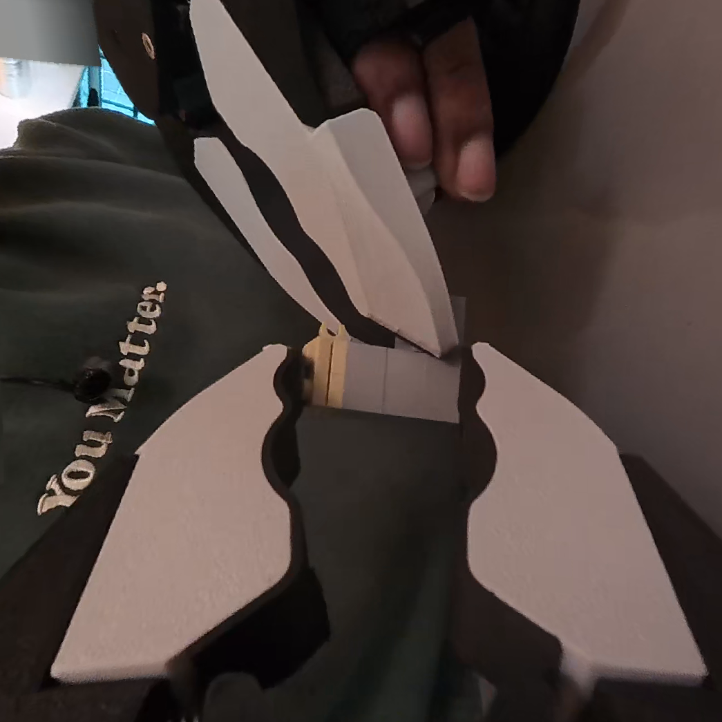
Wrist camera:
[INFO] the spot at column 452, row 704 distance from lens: 8.2 inches
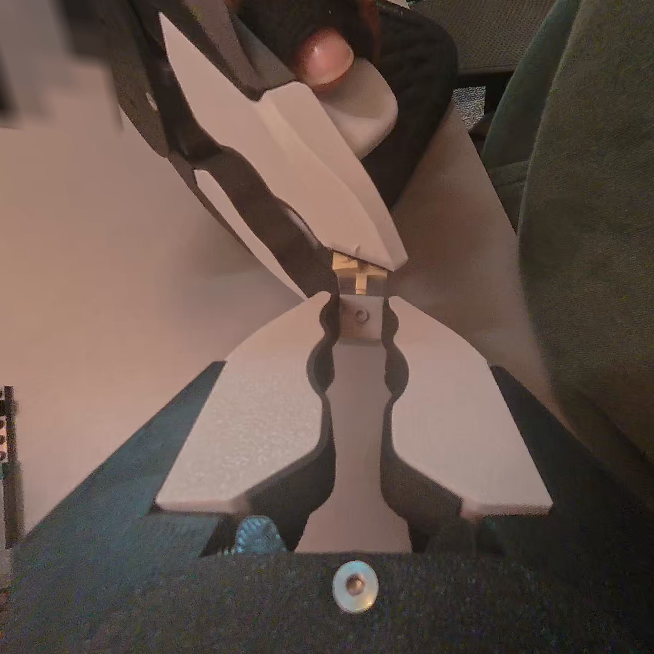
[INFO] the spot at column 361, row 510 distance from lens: 7.5 inches
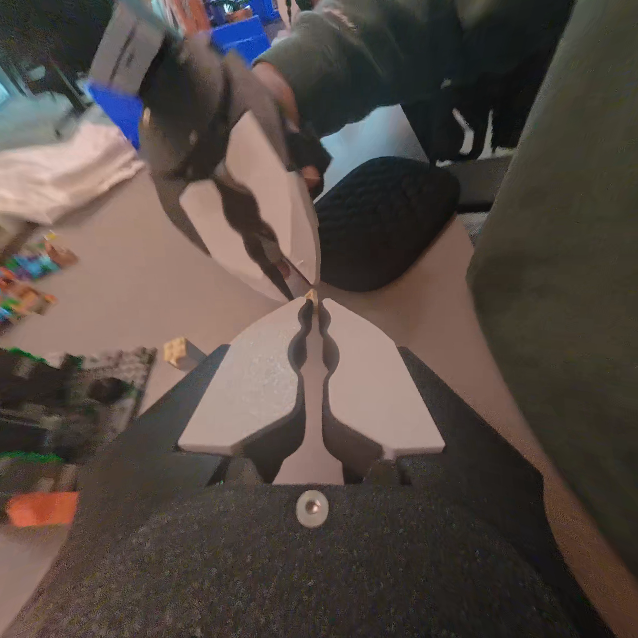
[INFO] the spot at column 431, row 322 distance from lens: 8.6 inches
